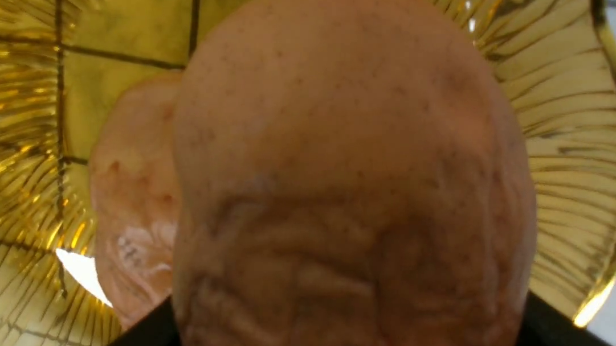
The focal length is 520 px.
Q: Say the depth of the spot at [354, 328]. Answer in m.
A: roughly 0.075 metres
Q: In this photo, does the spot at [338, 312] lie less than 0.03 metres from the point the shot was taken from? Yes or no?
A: no
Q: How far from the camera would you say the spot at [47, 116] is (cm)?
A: roughly 18.7 centimetres
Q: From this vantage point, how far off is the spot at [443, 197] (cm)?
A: roughly 7.8 centimetres
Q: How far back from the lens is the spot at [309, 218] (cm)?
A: roughly 7.5 centimetres
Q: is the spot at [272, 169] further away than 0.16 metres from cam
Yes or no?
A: no
